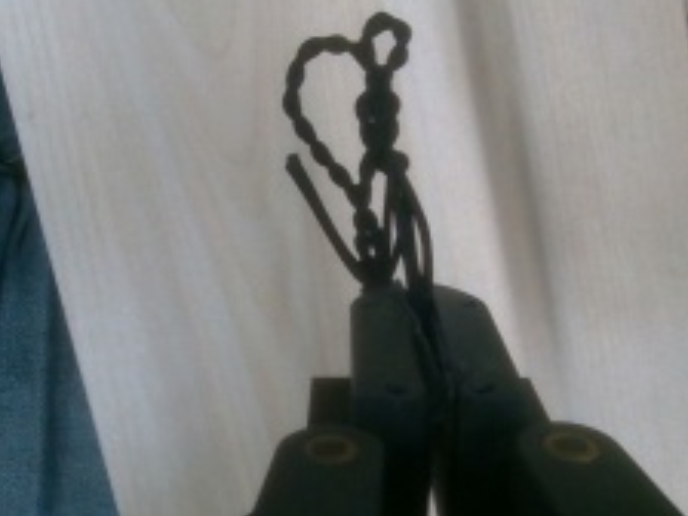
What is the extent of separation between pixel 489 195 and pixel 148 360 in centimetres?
10.9

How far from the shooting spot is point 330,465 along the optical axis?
69mm

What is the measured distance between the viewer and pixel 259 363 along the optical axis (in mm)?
194

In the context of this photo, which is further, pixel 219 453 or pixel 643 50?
pixel 219 453

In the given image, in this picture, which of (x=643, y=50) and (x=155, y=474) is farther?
(x=155, y=474)

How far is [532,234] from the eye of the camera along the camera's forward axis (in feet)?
0.60

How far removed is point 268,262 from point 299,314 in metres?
0.02

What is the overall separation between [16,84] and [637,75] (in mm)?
168

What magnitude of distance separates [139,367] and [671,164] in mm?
160

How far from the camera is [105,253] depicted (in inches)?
7.60

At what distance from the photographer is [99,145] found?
0.19 meters

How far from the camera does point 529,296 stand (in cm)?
18.6

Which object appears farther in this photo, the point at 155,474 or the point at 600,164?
the point at 155,474

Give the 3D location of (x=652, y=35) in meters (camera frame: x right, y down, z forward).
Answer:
(0.080, -0.057, 0.175)

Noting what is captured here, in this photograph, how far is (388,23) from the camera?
0.585ft

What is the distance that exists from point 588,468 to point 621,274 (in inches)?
5.05

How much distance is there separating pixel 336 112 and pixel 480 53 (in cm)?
4.1

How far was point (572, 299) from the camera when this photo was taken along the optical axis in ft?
0.61

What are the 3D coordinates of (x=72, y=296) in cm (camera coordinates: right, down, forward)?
(-8.0, 1.1, 19.5)

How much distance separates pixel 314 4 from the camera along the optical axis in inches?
7.09

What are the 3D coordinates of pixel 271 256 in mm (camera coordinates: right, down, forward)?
(-20, 0, 190)
